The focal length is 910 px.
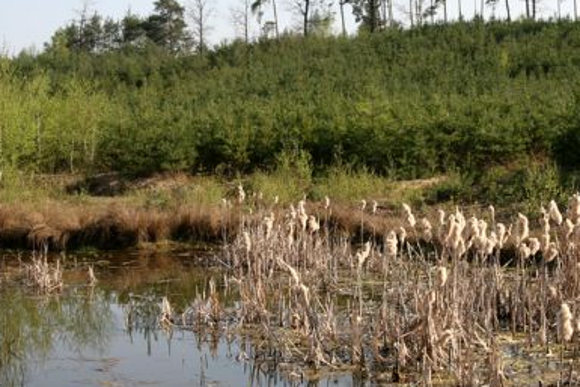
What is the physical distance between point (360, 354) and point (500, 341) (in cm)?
141

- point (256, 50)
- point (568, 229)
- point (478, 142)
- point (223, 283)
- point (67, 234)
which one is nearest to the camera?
point (568, 229)

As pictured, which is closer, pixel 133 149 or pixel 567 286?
pixel 567 286

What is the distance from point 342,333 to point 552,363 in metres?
2.01

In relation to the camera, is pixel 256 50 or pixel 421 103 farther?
pixel 256 50

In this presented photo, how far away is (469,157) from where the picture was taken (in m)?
19.7

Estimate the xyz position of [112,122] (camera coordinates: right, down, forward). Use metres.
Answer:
(-4.79, -1.92, 24.99)

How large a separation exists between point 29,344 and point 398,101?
1546 cm

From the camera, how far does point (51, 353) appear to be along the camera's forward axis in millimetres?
9460

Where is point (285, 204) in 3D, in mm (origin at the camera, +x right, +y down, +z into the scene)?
(-81, 195, 17027)

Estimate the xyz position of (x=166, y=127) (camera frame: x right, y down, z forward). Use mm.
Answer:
(-3168, -1707, 23706)

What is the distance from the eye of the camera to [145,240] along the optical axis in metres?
16.1

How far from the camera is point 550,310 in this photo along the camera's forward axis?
8492mm

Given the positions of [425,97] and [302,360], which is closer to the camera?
[302,360]

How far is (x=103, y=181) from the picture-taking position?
23275 millimetres

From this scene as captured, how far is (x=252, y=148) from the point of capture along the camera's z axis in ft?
73.7

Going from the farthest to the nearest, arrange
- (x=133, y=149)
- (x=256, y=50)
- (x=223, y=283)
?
(x=256, y=50)
(x=133, y=149)
(x=223, y=283)

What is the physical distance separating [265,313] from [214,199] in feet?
29.2

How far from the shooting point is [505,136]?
19.2 m

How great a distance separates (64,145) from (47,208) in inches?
309

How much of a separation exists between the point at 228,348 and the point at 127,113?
60.5ft

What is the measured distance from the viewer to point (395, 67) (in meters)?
33.3

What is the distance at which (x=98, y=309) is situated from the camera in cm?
1141
